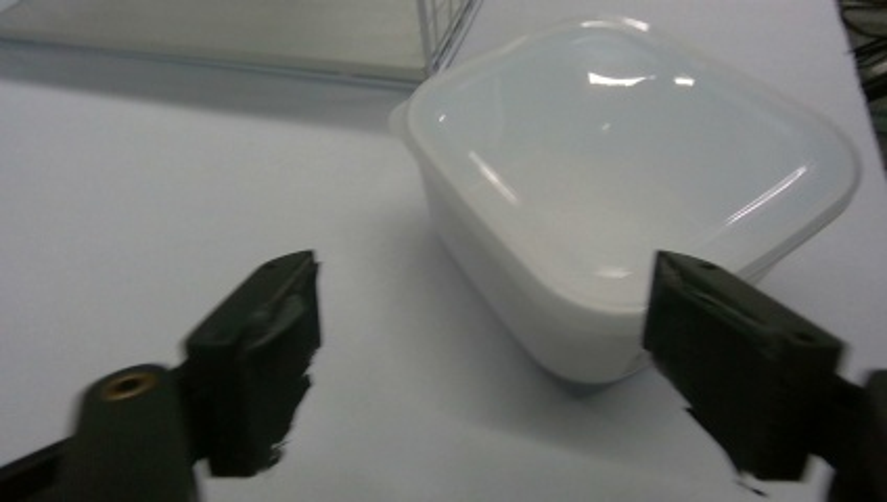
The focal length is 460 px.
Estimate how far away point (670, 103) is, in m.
0.160
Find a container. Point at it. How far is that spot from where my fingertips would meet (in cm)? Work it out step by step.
Where the fingertips would meet: pixel (478, 277), depth ≈ 11.2 cm
Container: pixel (547, 160), depth ≈ 15.4 cm
Ahead = object depth − fingertip depth = 15.4 − 11.2 = 4.2 cm
Right of the fingertips ≈ 2.7 cm
Down from the fingertips ≈ -3.7 cm
Distance = √(ahead² + right² + down²) = √(4.2² + 2.7² + (-3.7)²) = 6.2 cm
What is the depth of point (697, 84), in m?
0.160
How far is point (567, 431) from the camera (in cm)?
16.0
